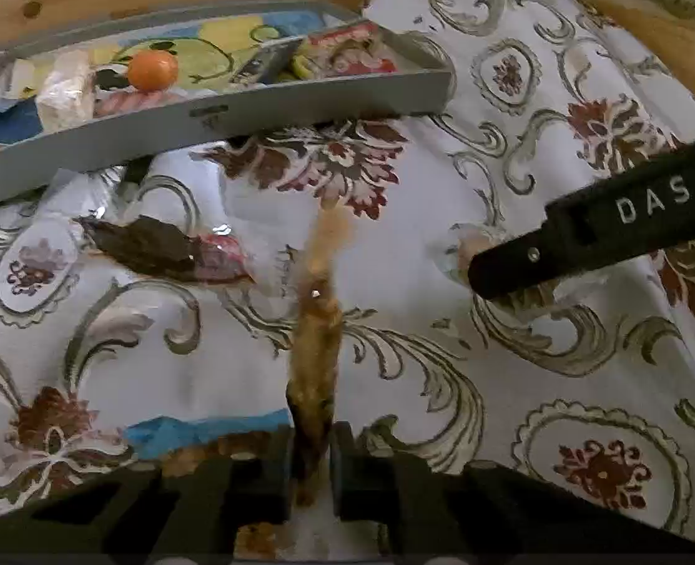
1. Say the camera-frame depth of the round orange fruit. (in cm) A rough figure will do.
28 cm.
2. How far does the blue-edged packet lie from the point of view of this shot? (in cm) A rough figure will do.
16 cm.
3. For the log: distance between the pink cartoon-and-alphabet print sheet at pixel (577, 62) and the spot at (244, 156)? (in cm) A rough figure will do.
I don't see the pink cartoon-and-alphabet print sheet anywhere in the frame.
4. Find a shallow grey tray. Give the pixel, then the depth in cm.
(196, 124), 26 cm
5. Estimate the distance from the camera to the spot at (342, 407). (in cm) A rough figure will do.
19 cm.
